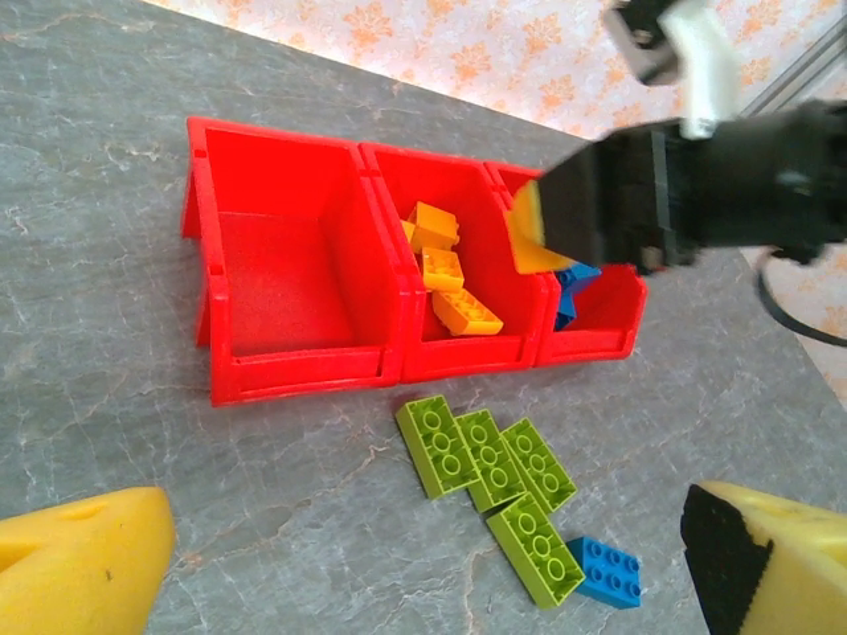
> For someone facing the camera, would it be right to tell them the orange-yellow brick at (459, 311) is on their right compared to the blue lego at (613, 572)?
yes
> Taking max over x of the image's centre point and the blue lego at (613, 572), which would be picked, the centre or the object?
the object
